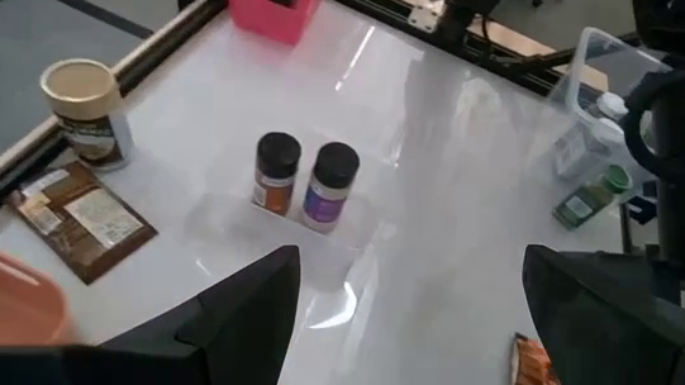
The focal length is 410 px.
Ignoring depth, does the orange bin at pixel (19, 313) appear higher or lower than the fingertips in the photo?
lower
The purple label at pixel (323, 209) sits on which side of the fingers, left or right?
left
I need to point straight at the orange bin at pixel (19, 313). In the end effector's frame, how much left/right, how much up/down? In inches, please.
13.0 inches to the left and 6.6 inches down
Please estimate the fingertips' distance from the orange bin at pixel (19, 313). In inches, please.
16.7 inches
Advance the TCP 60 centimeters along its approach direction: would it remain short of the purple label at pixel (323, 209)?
no
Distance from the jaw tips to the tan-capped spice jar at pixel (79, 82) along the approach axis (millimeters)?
303 millimeters
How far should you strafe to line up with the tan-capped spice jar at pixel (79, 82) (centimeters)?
29.7 centimeters to the left
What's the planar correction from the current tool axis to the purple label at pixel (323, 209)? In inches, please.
2.8 inches to the left and 4.5 inches down
